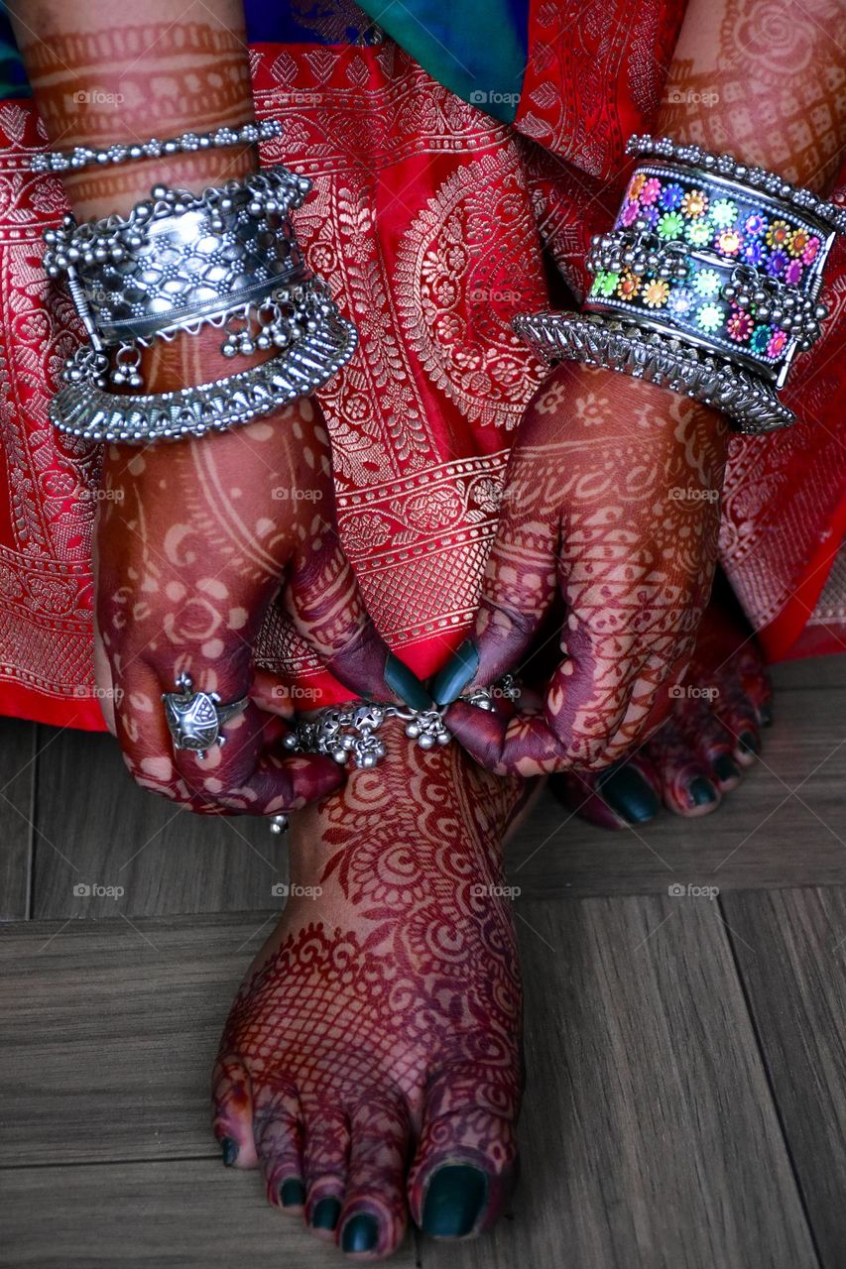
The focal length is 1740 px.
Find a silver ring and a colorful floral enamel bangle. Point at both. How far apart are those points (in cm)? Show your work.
Silver ring: at (197, 716), depth ≈ 43.3 cm
Colorful floral enamel bangle: at (702, 282), depth ≈ 45.8 cm
Gap in the image plane ≈ 17.2 cm
Depth gap = 45.8 - 43.3 = 2.5 cm
Straight-line distance = √(gap in the image plane² + depth gap²) = √(17.2² + 2.5²) = 17.4 cm
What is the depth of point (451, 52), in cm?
48.1
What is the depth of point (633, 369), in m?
0.460
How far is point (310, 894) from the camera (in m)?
0.499
